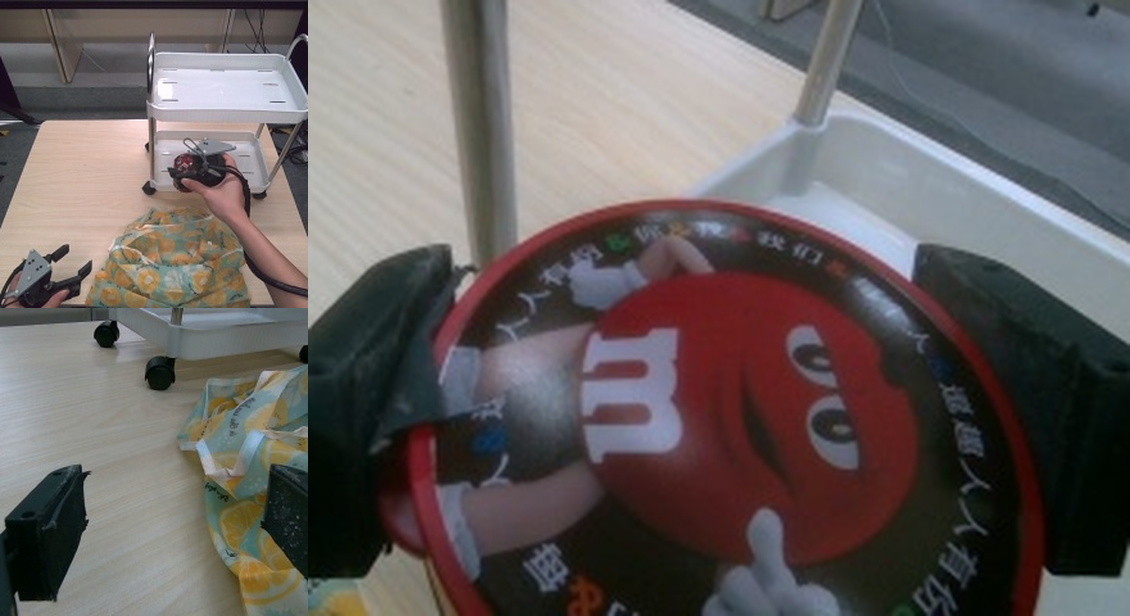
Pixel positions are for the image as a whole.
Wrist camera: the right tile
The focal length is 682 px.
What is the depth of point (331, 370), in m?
0.07
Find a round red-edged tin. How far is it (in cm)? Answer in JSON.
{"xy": [724, 414], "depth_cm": 7.5}
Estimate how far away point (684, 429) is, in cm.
7.3
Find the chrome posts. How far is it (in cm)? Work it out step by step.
Location: (475, 38)
Opposite edges: (449, 65), (505, 63)
Size in pixels = √((505 - 449)² + (65 - 63)²) = 56 px
True size ≈ 1.0 cm
Depth = focal length × true size / size in pixels = 682 × 1.0 / 56 = 12.2 cm
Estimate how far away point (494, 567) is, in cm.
6.3
